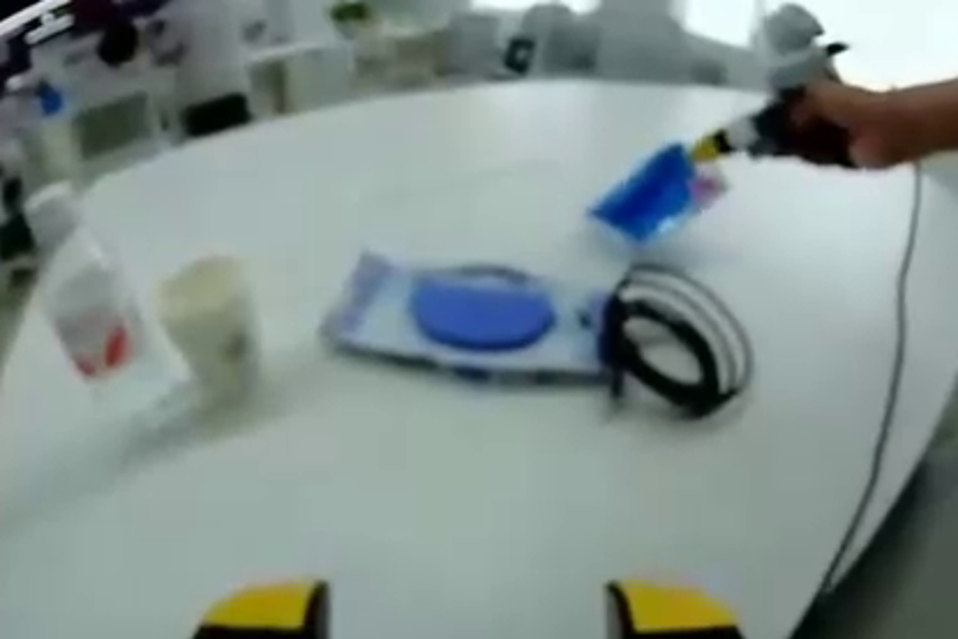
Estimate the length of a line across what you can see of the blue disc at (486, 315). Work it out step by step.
Actual size ≈ 10.5 cm
Edges: (413, 306), (552, 324)
Size in the image = √((552 - 413)² + (324 - 306)²) = 140 px
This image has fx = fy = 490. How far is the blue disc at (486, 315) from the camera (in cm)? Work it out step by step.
Depth = focal length × actual size / size in the image = 490 × 10.5 / 140 = 36.8 cm
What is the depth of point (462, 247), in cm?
45.9
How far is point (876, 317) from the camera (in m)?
0.392
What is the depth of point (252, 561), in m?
0.231
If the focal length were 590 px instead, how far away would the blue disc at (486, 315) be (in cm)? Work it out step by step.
Depth = focal length × actual size / size in the image = 590 × 10.5 / 140 = 44.2 cm
